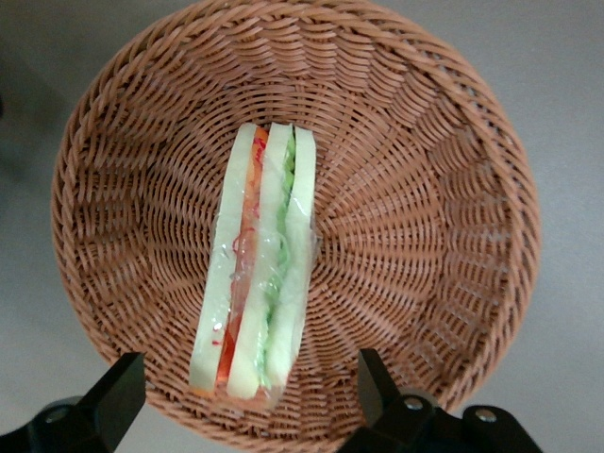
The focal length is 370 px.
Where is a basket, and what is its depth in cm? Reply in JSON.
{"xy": [444, 189], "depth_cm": 23.6}
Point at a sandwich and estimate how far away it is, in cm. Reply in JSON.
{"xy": [260, 273], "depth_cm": 18.2}
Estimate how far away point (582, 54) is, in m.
0.221
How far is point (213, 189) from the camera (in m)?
0.256
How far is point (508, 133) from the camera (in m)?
0.184
